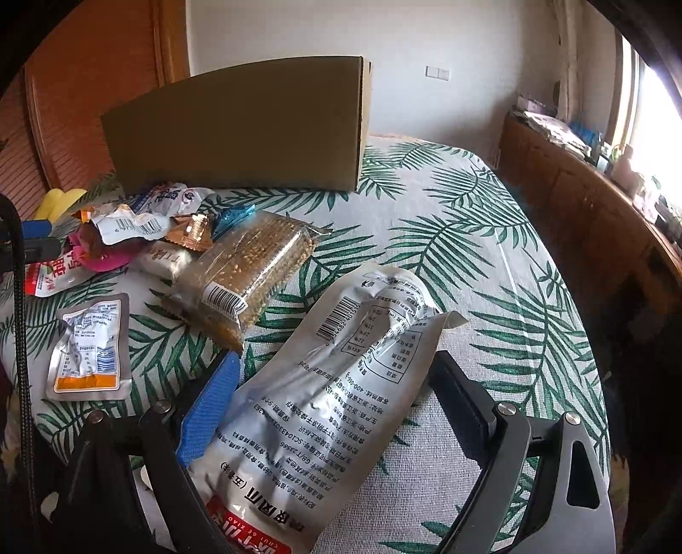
Prompt: distance from camera to the point at (455, 489)?
Response: 7.5 cm

Prompt: farther from camera: the point at (361, 207) than the point at (137, 365)? Yes or no?
Response: yes

Prompt: Which is nearest the camera out of the point at (463, 116) and the point at (486, 306)?
Response: the point at (486, 306)

Prompt: The point at (437, 469): more than 6 cm from the lens or not? Yes or no?
Response: yes

Prompt: What depth does the camera see the point at (413, 72) at?
Response: 138.0 cm

Prompt: What distance separates the point at (413, 72) from the point at (137, 365)?
Response: 212.6 cm

Prompt: Measure how far the point at (437, 469) and the point at (463, 116) are from each other.
Response: 221.9 cm

